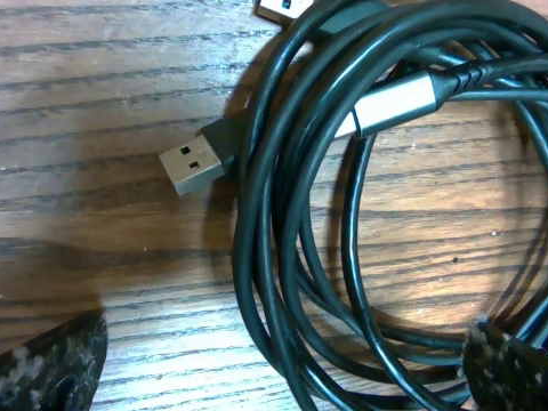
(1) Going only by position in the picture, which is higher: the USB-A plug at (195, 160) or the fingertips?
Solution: The USB-A plug at (195, 160).
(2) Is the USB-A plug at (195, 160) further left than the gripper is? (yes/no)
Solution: Yes.
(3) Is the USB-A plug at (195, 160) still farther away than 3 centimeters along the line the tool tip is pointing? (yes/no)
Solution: No.
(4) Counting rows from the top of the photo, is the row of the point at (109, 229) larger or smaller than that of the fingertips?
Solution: Smaller.
